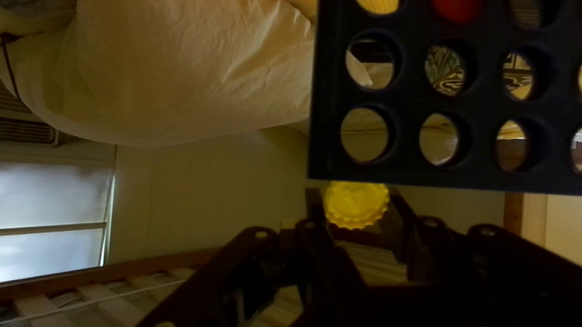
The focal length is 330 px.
Q1. If I'm looking through this camera, how far away is the point at (230, 94)?
A1. ~434 millimetres

Q2. If I'm looking through this camera, how far away is the yellow disc at (357, 205)?
A2. ~152 millimetres

Q3. If I'm looking through this camera, how far away is the point at (275, 186)?
A3. ~1729 millimetres

